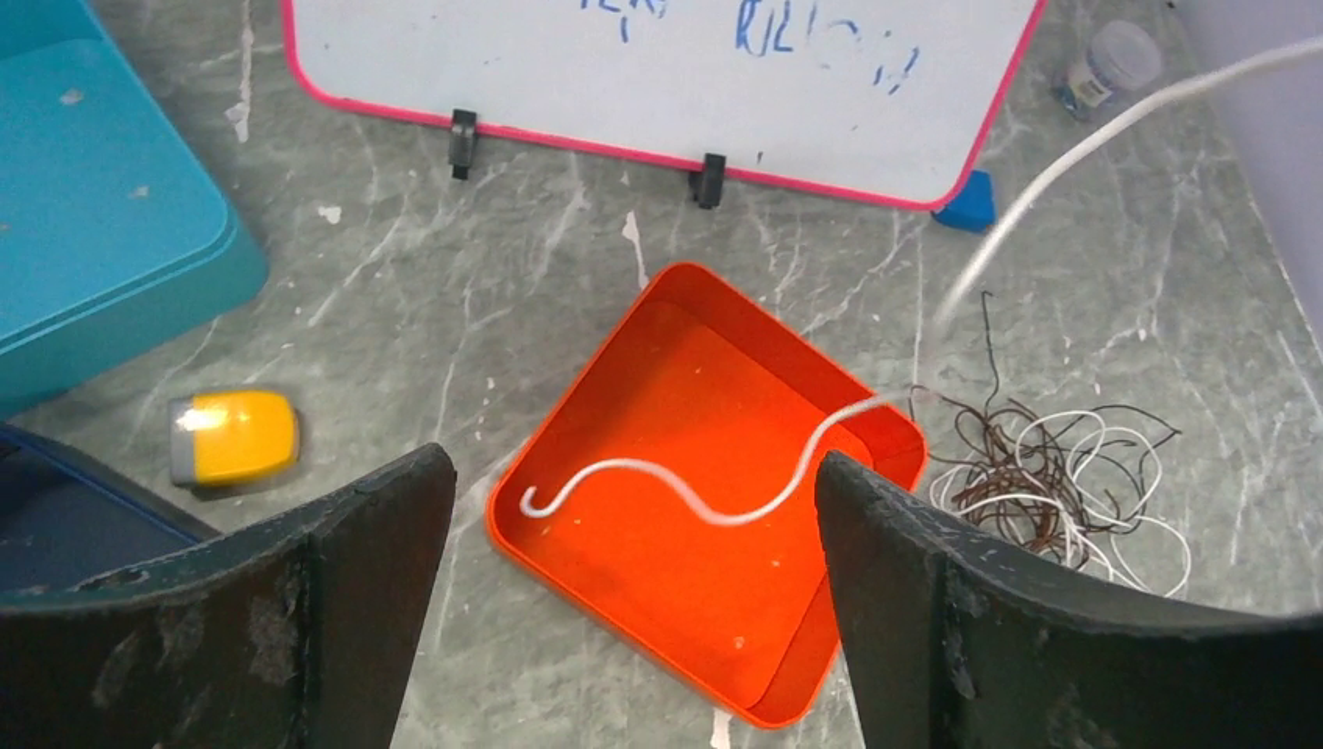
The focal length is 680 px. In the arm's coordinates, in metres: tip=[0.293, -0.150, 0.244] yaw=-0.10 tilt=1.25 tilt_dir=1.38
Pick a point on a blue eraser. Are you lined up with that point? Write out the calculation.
Blue eraser: at (966, 214)
Spot straight below the gripper: (528, 552)
Offset right in the image ≈ 0.295 m
Offset up in the image ≈ 0.250 m
Image right, in the arm's axes = (cos(yaw), sin(yaw)) = (cos(-0.10), sin(-0.10)) = (0.995, -0.100)
Image up, in the arm's axes = (-sin(yaw), cos(yaw)) = (0.100, 0.995)
Move = offset right · image right + offset up · image up = 0.295 · (0.995, -0.100) + 0.250 · (0.100, 0.995) = (0.319, 0.219) m
Target = tip + move = (0.293, -0.150) + (0.319, 0.219) = (0.612, 0.069) m
Distance to move = √(0.319² + 0.219²) = 0.387 m
Lined up (within 0.02 m)? 0.387 ≥ 0.02, so no
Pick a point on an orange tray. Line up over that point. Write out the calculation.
Orange tray: at (704, 390)
Spot straight below the gripper: (528, 552)
Offset right in the image ≈ 0.097 m
Offset up in the image ≈ 0.100 m
Image right, in the arm's axes = (cos(yaw), sin(yaw)) = (cos(-0.10), sin(-0.10)) = (0.995, -0.100)
Image up, in the arm's axes = (-sin(yaw), cos(yaw)) = (0.100, 0.995)
Move = offset right · image right + offset up · image up = 0.097 · (0.995, -0.100) + 0.100 · (0.100, 0.995) = (0.107, 0.090) m
Target = tip + move = (0.293, -0.150) + (0.107, 0.090) = (0.400, -0.060) m
Distance to move = √(0.107² + 0.090²) = 0.140 m
Lined up already (within 0.02 m)? 0.140 ≥ 0.02, so no
